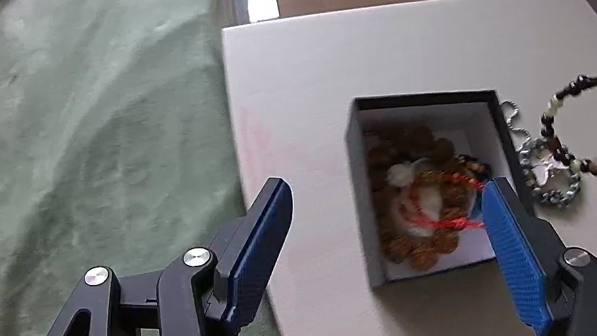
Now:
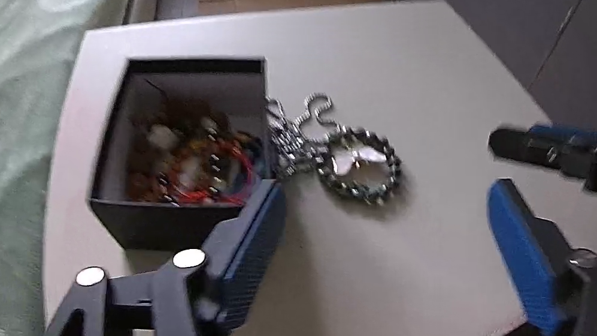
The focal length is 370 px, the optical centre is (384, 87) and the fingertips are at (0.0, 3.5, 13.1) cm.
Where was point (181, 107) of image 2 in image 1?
[403, 135]
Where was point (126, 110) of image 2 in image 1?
[361, 154]
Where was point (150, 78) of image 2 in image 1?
[376, 112]
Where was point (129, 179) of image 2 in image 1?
[379, 231]
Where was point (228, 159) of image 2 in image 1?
[465, 188]
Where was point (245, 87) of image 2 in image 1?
[468, 112]
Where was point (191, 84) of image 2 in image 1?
[415, 113]
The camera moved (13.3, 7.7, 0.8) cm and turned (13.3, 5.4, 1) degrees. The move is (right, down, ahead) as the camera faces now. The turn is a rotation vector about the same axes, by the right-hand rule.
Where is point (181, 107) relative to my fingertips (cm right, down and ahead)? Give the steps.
In image 1: (403, 135)
Lens distortion: too large to triangulate
Depth ≈ 23.1 cm
Right of the camera ≈ -14.2 cm
Down from the camera ≈ 1.4 cm
Offset = (right, down, depth) - fingertips = (-14.2, 1.4, 23.1) - (0.0, 3.5, 13.1) = (-14.2, -2.1, 10.0) cm
Between the fingers? no
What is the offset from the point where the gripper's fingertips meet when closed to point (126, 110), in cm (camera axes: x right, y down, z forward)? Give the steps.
In image 1: (361, 154)
Lens distortion: too large to triangulate
Depth ≈ 20.1 cm
Right of the camera ≈ -17.1 cm
Down from the camera ≈ 1.5 cm
Offset = (right, down, depth) - fingertips = (-17.1, 1.5, 20.1) - (0.0, 3.5, 13.1) = (-17.1, -2.0, 7.0) cm
Between the fingers? no
